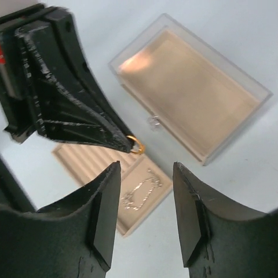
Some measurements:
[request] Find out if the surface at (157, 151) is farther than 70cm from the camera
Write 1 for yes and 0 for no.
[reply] 0
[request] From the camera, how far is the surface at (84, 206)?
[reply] around 7.8cm
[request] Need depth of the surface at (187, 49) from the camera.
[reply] around 41.8cm
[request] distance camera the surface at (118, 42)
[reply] around 53.2cm
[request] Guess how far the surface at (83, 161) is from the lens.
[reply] around 46.4cm
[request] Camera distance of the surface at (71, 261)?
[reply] around 6.1cm
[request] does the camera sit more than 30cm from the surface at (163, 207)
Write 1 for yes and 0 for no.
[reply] 1
